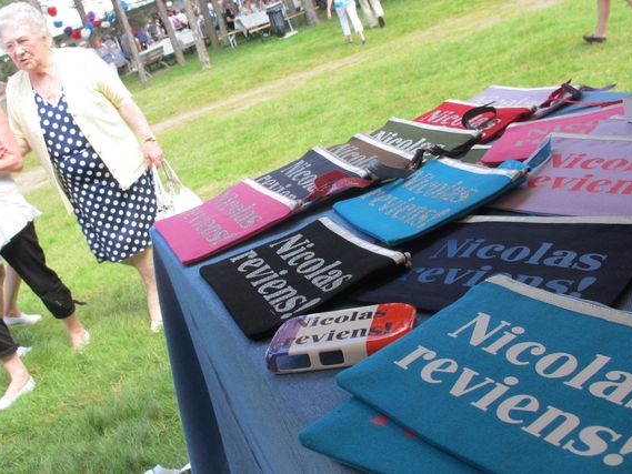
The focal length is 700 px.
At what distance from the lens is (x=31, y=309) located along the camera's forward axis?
5339 millimetres

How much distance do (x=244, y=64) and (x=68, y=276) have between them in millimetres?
12732

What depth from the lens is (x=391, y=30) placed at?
14957mm

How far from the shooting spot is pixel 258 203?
5.85ft

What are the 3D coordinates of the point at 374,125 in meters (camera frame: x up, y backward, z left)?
(1.13, -7.10, -0.60)

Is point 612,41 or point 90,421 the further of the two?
point 612,41

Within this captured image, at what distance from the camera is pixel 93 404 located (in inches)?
137

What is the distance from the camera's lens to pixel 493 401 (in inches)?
29.7

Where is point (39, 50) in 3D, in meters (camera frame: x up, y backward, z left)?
(0.94, -3.47, 1.40)

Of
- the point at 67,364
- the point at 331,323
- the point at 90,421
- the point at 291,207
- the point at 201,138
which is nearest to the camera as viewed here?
the point at 331,323

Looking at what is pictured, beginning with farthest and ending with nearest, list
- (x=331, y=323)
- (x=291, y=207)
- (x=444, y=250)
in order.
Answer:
(x=291, y=207), (x=444, y=250), (x=331, y=323)

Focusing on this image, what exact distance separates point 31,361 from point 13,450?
1032 mm

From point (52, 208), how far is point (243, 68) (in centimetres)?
902

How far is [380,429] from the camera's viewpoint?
2.55 feet

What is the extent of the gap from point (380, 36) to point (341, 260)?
14.3 meters

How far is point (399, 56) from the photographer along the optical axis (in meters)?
11.3

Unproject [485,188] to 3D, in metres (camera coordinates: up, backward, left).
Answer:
(0.10, -1.38, -0.33)

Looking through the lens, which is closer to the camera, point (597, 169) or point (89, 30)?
point (597, 169)

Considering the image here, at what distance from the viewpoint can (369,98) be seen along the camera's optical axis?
28.6 feet

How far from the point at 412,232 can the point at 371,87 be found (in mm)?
8360

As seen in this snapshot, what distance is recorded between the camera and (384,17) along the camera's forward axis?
56.0 feet

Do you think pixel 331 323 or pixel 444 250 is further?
pixel 444 250

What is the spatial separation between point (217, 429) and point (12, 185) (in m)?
2.21
